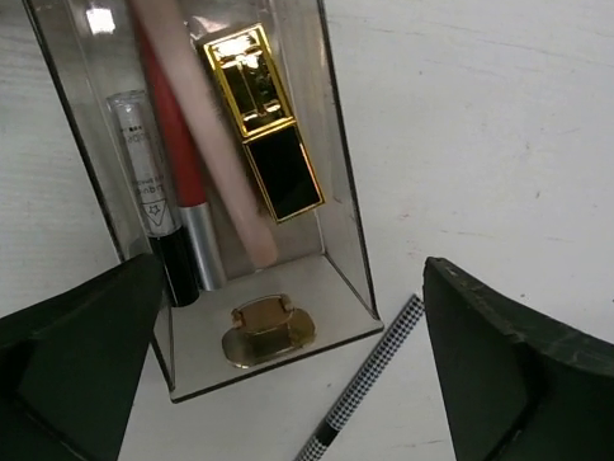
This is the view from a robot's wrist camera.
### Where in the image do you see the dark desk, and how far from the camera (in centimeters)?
no dark desk visible

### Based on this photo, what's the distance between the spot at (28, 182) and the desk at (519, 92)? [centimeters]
around 22.3 centimeters

